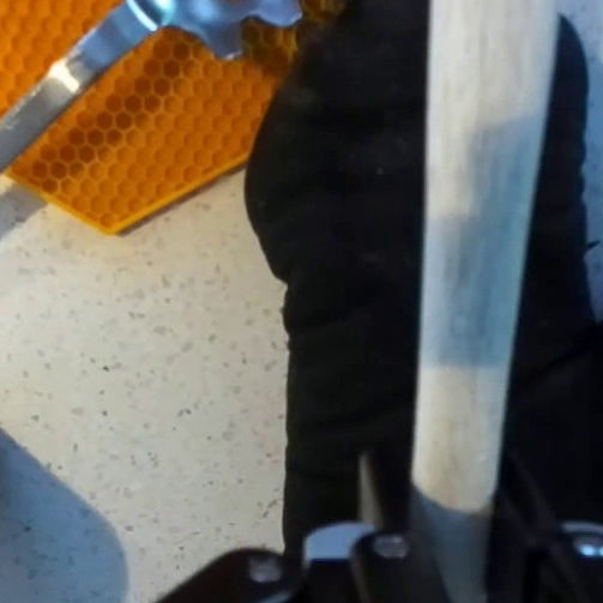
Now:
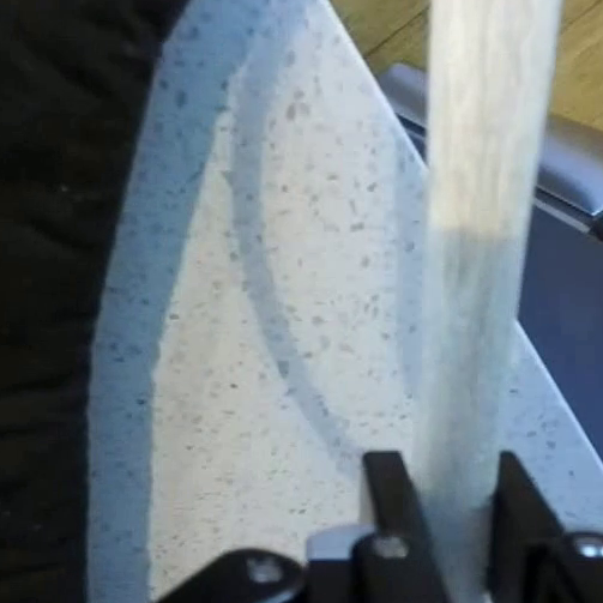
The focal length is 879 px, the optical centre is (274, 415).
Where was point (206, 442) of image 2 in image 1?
out of view
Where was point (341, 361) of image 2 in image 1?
out of view
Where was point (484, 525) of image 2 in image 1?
on the gripper
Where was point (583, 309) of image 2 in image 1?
out of view
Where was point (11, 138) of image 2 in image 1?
out of view
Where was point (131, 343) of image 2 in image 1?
out of view
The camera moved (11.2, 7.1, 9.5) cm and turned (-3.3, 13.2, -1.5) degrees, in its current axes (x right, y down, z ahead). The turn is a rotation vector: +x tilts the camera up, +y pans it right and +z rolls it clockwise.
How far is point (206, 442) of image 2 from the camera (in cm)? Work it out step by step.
Same point in image 1: out of view, so can't triangulate
Depth by eye ≈ 30.9 cm
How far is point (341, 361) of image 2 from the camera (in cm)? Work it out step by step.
Same point in image 1: out of view, so can't triangulate
Depth by eye ≈ 30.5 cm
